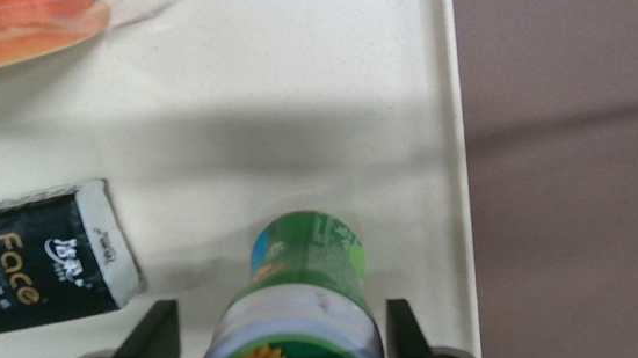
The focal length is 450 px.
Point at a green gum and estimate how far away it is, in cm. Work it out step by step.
Pixel: (298, 338)
Opposite edges: (219, 323), (375, 323)
Size in the image = 375 - 219 = 156 px
Actual size ≈ 4.5 cm
Depth = focal length × actual size / size in the image = 450 × 4.5 / 156 = 13.0 cm
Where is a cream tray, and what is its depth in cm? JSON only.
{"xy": [287, 53], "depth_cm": 18.2}
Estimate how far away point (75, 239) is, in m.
0.175
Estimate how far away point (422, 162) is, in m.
0.190
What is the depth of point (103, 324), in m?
0.217
